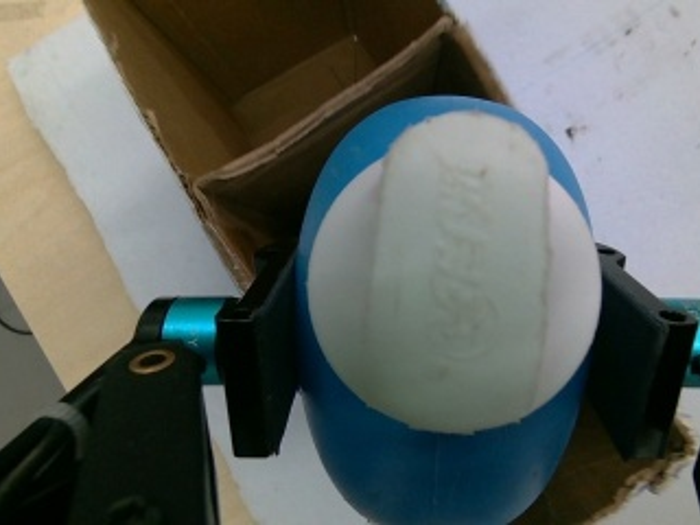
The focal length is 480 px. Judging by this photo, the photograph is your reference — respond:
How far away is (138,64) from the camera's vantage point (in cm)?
16.8

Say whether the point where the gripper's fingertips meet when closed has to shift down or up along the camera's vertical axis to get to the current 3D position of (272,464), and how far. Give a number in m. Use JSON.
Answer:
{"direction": "down", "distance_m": 0.128}

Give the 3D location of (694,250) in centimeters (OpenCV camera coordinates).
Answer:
(22.1, -0.8, 28.4)

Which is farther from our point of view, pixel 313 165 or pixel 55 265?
pixel 55 265

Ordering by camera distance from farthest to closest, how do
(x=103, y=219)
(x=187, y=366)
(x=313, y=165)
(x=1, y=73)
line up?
(x=1, y=73) → (x=103, y=219) → (x=313, y=165) → (x=187, y=366)

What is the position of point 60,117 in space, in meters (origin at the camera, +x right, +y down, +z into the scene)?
(-0.201, -0.101, 0.348)

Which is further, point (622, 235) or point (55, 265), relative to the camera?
point (55, 265)

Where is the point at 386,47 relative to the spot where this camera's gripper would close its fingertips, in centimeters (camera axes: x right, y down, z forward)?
(0.1, -12.9, 15.4)

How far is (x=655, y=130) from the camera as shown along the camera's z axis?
289 mm

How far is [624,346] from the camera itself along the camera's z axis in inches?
3.04

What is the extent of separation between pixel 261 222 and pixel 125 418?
0.141 m

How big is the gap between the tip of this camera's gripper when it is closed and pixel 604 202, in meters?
0.235

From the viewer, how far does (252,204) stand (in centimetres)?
18.4

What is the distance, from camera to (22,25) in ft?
1.204

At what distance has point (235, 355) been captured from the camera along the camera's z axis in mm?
77

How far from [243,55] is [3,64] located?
0.212 m

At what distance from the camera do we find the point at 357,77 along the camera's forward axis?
312 mm

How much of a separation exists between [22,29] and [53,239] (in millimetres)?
156

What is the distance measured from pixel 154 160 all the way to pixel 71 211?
0.249 feet

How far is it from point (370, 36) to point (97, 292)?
0.841 ft

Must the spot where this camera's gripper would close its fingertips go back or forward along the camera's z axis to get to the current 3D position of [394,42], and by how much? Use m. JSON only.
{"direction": "forward", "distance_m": 0.132}

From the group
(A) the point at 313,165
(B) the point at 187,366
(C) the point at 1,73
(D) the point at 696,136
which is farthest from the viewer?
(C) the point at 1,73

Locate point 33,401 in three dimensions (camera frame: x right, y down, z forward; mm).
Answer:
(-721, 319, 1150)

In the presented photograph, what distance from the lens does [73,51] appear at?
1.138ft

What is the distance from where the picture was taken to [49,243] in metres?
0.359

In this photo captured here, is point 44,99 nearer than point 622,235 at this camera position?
No
